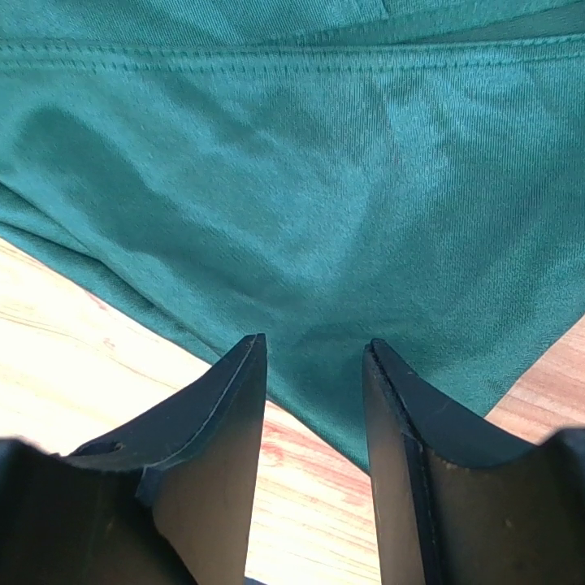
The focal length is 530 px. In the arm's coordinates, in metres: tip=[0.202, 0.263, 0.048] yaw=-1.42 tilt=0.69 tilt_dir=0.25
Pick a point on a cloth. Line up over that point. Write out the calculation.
Cloth: pixel (330, 173)
Spot straight below the gripper: (321, 321)
Error right in the image ≈ 0.004 m
Error up in the image ≈ 0.050 m
Image right, in the arm's axes = (cos(yaw), sin(yaw)) = (cos(-1.42), sin(-1.42)) = (0.150, -0.989)
Image up, in the arm's axes = (-sin(yaw), cos(yaw)) = (0.989, 0.150)
Move = error right · image right + error up · image up = 0.004 · (0.150, -0.989) + 0.050 · (0.989, 0.150) = (0.050, 0.004) m
Goal = tip + move = (0.202, 0.263) + (0.050, 0.004) = (0.252, 0.267) m
Distance to move = √(0.050² + 0.004²) = 0.050 m
Lined up before moving (within 0.02 m)? 0.050 ≥ 0.02, so no
